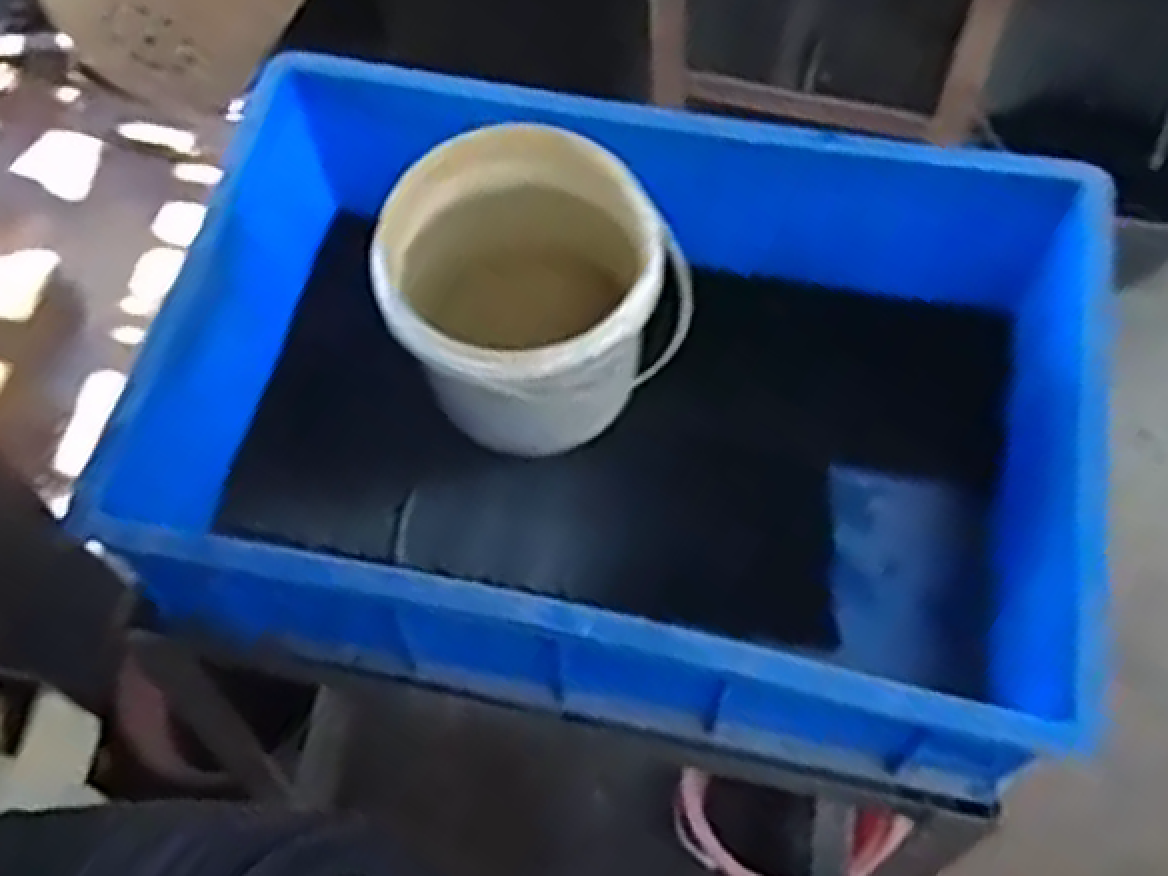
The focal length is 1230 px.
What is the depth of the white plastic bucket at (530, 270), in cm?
74.9
